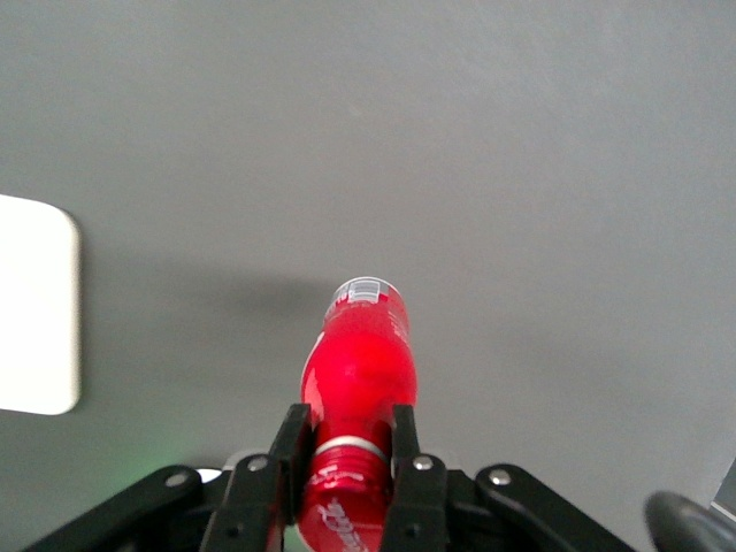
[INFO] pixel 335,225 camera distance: 49.4 centimeters.
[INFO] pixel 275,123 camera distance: 46.3 centimeters.
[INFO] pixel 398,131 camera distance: 46.7 centimeters.
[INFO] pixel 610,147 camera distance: 47.4 centimeters.
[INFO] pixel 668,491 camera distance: 60.4 centimeters.
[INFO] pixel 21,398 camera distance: 54.6 centimeters.
